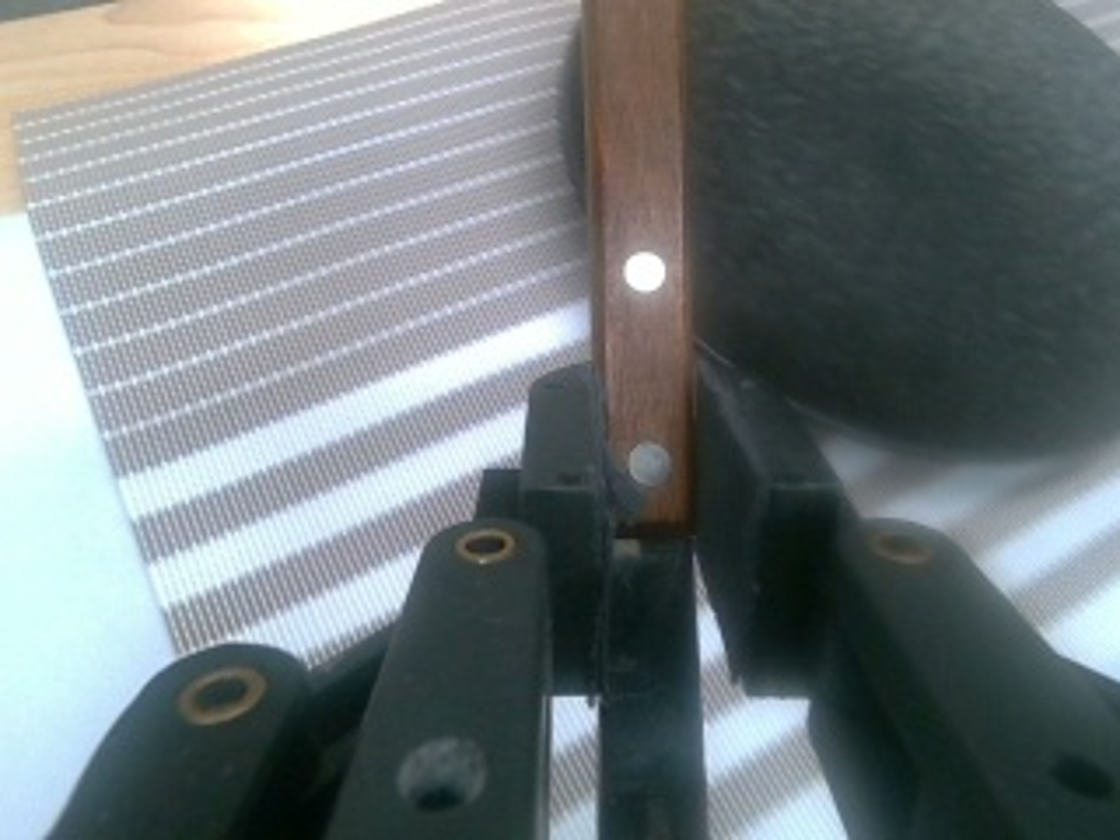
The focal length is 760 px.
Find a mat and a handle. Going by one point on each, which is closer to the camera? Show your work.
Mat: at (316, 299), depth ≈ 20.8 cm
Handle: at (635, 225), depth ≈ 9.9 cm
Compare the depths: 9.9 < 20.8
Closer: handle
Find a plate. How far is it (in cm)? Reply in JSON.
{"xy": [950, 211], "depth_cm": 24.0}
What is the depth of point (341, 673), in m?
0.066
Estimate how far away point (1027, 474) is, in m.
0.218
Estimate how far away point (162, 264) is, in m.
0.206
